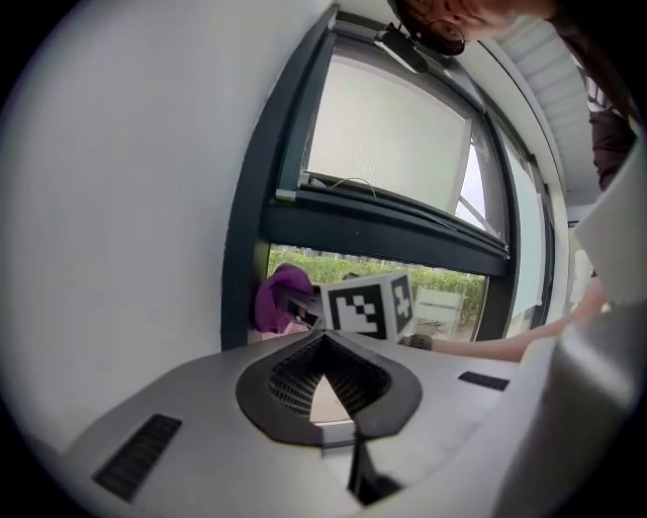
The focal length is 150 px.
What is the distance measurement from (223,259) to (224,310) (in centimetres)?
7.7

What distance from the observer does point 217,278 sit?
19.5 centimetres

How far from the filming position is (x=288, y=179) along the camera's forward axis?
9.43 inches

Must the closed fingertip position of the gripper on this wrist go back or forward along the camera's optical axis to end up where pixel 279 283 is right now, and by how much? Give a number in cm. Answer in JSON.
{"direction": "forward", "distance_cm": 13.3}

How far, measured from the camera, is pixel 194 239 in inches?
5.72

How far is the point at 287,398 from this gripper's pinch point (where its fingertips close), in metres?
0.058

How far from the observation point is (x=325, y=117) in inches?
18.77

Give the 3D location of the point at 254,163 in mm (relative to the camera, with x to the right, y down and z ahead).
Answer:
(-106, -146, 205)

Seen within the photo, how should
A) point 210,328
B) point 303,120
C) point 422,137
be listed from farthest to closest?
point 422,137 > point 303,120 > point 210,328

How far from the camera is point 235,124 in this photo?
0.153 m

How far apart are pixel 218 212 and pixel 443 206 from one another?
0.884m

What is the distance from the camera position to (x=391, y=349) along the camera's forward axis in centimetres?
7.5

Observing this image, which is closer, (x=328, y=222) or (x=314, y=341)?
(x=314, y=341)

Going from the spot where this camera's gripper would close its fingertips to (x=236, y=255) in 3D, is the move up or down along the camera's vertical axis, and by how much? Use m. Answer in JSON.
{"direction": "up", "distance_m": 0.056}

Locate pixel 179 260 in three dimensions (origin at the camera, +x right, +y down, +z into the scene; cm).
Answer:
(-15.1, 0.4, 12.7)

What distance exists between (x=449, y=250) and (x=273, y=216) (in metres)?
0.414

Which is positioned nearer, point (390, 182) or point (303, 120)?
point (303, 120)

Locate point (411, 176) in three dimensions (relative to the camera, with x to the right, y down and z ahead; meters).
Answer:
(0.396, -0.357, 0.573)

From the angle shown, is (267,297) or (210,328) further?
(267,297)

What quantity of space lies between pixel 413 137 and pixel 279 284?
80.6 cm

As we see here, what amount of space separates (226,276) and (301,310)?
12.0cm

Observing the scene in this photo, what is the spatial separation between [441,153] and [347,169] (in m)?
0.508

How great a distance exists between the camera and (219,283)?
19.9 cm

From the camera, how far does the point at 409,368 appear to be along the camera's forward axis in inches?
2.16

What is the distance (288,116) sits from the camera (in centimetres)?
22.7

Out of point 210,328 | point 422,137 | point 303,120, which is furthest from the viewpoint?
point 422,137

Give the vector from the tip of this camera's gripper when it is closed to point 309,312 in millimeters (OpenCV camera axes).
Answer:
(-23, 14, 70)
